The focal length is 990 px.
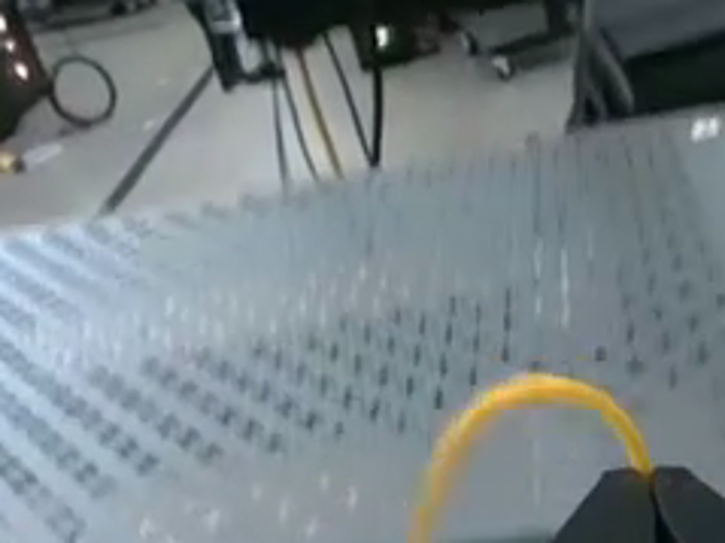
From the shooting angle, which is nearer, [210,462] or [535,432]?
[535,432]

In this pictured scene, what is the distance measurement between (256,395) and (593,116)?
21.1 cm

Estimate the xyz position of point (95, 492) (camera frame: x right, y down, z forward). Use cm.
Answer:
(-6.1, 5.2, 24.3)

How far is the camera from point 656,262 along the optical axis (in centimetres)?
26.7

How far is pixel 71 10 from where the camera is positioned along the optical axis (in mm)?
4987

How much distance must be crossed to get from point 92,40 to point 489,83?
2.681m

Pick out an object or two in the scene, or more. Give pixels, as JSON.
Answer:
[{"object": "yellow rubber band", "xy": [508, 474]}]

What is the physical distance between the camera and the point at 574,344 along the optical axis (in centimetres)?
24.3

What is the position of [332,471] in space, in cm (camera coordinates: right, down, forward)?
(-0.6, 4.5, 22.5)

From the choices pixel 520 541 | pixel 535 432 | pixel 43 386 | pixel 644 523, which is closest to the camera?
pixel 644 523

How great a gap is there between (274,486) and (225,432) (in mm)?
31

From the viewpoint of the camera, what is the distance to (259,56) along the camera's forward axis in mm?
921

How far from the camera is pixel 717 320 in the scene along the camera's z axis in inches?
9.17

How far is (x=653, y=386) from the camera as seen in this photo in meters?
0.218

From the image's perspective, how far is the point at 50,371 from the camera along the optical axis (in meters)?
0.307

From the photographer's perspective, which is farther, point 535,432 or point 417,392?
point 417,392

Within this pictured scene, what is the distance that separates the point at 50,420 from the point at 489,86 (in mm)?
3307

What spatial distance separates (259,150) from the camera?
142.50 inches
